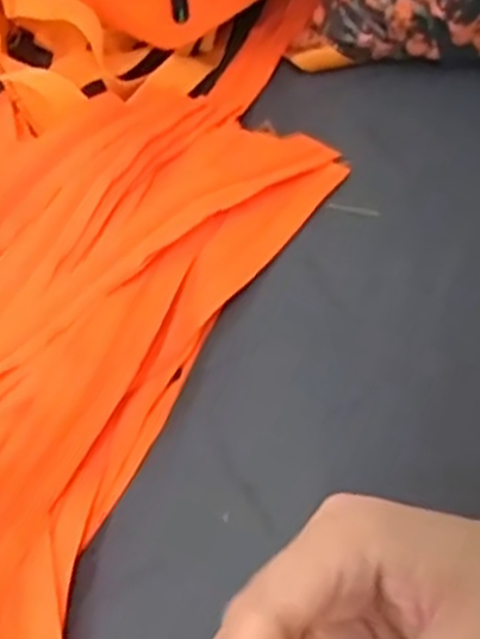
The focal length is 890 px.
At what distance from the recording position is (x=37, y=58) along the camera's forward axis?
65.0cm

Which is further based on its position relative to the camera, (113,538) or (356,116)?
(356,116)

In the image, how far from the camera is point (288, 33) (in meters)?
0.63

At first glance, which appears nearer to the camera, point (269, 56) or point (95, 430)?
point (95, 430)

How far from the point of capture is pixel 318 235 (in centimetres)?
50.2

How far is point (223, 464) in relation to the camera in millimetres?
417

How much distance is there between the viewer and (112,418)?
424 millimetres

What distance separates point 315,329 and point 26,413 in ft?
0.50

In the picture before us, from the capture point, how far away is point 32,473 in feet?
1.29

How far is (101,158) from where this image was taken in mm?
523

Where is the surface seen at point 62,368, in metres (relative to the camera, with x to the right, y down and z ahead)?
(-0.083, 0.023, 0.421)

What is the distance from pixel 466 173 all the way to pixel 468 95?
83 mm

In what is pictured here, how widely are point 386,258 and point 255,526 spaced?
0.17 metres

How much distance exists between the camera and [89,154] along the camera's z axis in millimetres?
528

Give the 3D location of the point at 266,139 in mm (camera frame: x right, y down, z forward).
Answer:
(17, -111, 551)

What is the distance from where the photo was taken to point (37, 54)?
2.127 feet

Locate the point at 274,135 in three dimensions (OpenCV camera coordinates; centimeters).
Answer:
(2.2, -11.5, 55.6)

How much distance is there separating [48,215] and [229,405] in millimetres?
160

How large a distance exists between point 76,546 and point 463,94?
373 mm

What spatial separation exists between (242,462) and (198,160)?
0.665ft
